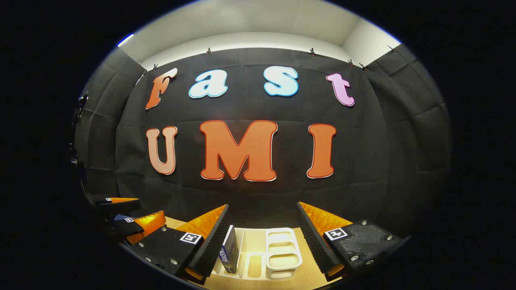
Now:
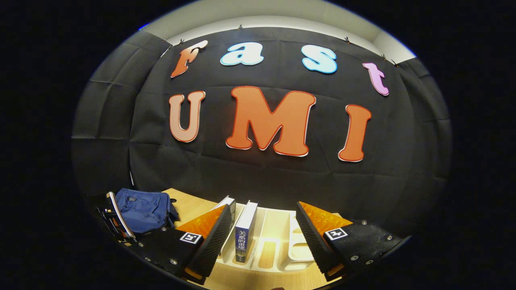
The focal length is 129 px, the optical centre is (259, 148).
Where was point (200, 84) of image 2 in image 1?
[172, 118]
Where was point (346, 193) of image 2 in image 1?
[323, 206]
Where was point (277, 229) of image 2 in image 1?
[259, 244]
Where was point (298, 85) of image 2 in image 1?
[260, 114]
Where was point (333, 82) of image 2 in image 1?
[294, 104]
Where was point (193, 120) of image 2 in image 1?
[170, 154]
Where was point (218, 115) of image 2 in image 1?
[191, 149]
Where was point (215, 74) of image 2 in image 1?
[185, 108]
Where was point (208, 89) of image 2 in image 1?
[180, 124]
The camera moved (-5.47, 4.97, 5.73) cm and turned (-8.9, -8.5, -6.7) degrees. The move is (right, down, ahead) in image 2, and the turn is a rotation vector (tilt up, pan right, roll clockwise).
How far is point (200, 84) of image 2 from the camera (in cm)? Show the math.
Match in image 1: (172, 118)
Lens distortion: too large to triangulate
Depth ~ 53.9 cm
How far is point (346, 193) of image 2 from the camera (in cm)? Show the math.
Match in image 1: (323, 206)
Lens distortion: too large to triangulate
Depth ~ 53.9 cm
